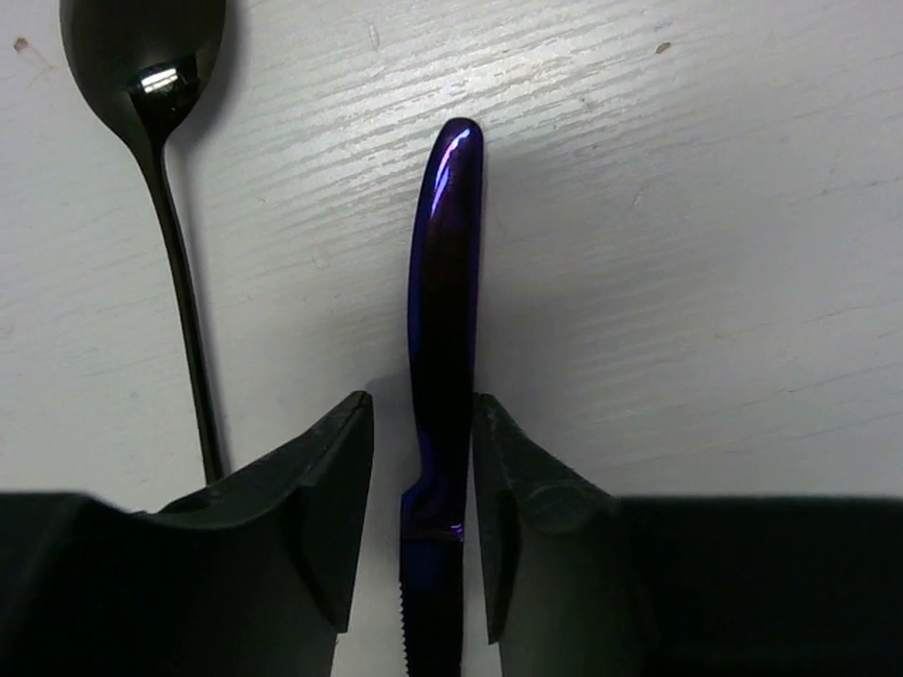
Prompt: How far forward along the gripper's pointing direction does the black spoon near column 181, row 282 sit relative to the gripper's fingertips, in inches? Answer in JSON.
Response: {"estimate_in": 0.8}

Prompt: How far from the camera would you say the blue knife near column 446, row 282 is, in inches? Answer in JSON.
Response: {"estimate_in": 5.3}

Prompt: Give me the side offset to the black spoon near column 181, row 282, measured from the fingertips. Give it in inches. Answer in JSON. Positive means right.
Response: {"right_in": -2.4}

